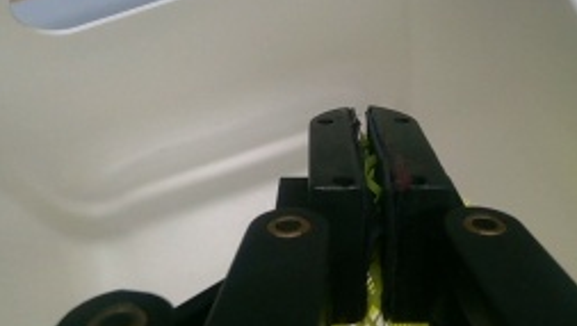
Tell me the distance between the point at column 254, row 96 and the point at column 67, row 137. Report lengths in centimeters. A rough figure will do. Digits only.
8
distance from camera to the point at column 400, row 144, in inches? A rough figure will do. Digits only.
4
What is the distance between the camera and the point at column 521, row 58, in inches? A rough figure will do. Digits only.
10
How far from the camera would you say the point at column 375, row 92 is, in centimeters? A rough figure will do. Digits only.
24
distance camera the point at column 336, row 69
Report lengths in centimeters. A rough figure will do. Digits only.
23
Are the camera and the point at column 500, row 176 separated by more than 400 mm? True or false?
False.
